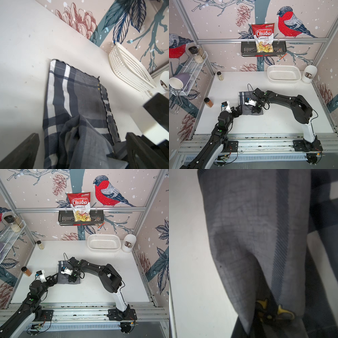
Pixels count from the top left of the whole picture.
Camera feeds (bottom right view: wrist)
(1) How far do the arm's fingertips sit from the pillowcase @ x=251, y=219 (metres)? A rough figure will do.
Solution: My estimate: 0.07 m.
